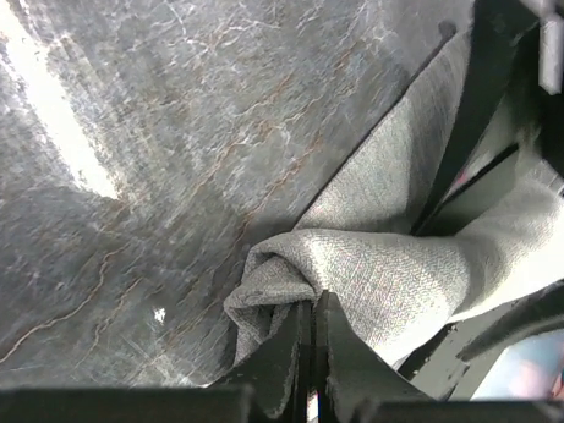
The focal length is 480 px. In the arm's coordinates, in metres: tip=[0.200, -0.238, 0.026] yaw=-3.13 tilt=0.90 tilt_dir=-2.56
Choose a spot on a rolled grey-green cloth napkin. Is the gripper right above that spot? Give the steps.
Rolled grey-green cloth napkin: at (387, 273)
Where the gripper would land: (268, 280)
Gap right in the picture ~ 0.030 m
Gap up in the picture ~ 0.001 m
Picture right, in the arm's axes = (cos(yaw), sin(yaw)) = (cos(-3.13), sin(-3.13)) = (-1.000, -0.012)
Picture up, in the arm's axes = (-sin(yaw), cos(yaw)) = (0.012, -1.000)
Move = gap right * picture right + gap up * picture up = 0.030 * (-1.000, -0.012) + 0.001 * (0.012, -1.000) = (-0.030, -0.001) m
Target = tip + move = (0.200, -0.238) + (-0.030, -0.001) = (0.170, -0.239) m
Length of the move = sqrt((-0.030)**2 + (-0.001)**2) = 0.030 m
Lined up (within 0.02 m)? 0.030 >= 0.02, so no
